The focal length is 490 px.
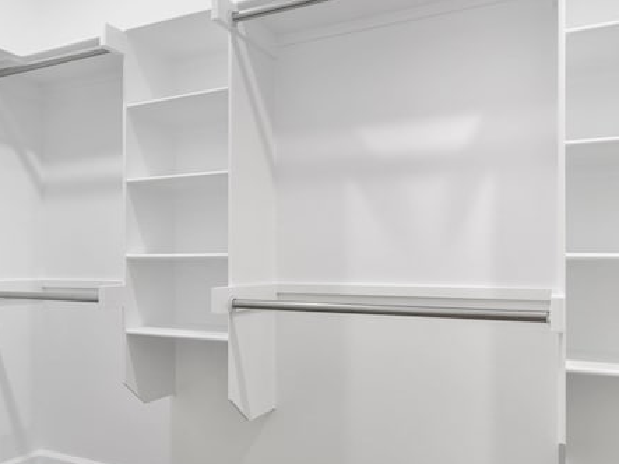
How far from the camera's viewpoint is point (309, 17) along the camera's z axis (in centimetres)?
196

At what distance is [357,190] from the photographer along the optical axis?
6.48 feet

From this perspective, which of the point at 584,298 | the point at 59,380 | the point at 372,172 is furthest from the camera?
the point at 59,380

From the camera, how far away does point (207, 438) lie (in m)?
2.28

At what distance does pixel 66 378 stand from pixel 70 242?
28.5 inches

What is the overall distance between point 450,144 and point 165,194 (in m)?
1.34

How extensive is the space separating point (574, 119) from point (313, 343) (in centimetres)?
129

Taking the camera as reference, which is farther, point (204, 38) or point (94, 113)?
point (94, 113)

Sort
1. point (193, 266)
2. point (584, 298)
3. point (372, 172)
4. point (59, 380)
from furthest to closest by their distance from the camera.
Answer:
1. point (59, 380)
2. point (193, 266)
3. point (372, 172)
4. point (584, 298)

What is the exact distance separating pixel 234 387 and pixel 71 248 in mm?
1413

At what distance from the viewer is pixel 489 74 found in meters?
1.75

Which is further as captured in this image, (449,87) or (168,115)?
(168,115)

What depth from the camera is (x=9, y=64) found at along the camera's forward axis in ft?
8.29

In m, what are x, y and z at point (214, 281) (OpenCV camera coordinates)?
(-0.43, 0.23, 2.28)

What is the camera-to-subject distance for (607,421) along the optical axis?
154cm

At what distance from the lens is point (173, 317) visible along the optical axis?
2.38m

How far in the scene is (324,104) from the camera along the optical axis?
6.74 feet

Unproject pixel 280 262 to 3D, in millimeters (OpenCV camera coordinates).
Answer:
(-121, 129, 2122)

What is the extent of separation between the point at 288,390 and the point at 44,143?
6.50 feet

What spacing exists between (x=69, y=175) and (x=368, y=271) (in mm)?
1803

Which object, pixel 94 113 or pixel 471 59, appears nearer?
pixel 471 59

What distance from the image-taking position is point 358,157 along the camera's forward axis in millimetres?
1978

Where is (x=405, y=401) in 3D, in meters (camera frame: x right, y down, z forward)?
(0.37, 0.65, 1.84)
